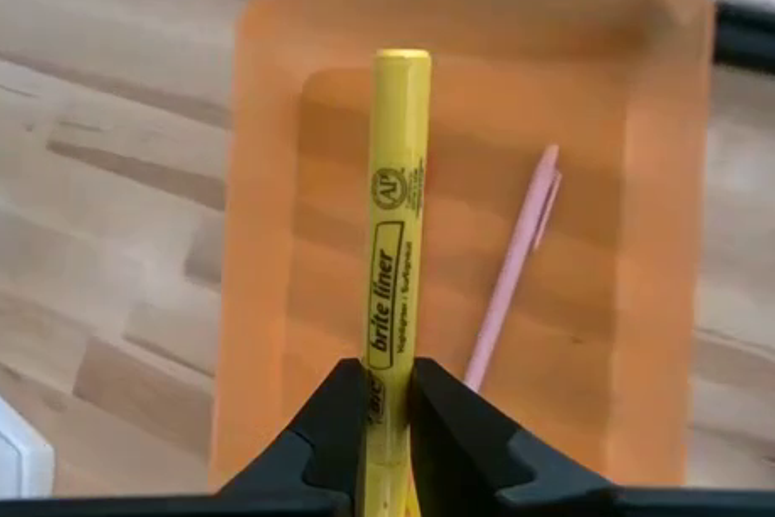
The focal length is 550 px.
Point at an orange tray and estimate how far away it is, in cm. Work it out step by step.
Position in the image: (571, 66)
Edges: (226, 220), (698, 249)
Size in the image = √((698 − 226)² + (249 − 220)²) = 473 px
True size ≈ 24.1 cm
Depth = focal length × true size / size in the image = 550 × 24.1 / 473 = 28.0 cm
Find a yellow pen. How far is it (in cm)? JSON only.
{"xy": [402, 66], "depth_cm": 8.6}
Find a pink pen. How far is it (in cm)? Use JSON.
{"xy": [544, 185], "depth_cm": 26.9}
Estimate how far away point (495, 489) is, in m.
0.059
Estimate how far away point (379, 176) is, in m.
0.091
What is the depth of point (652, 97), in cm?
26.0
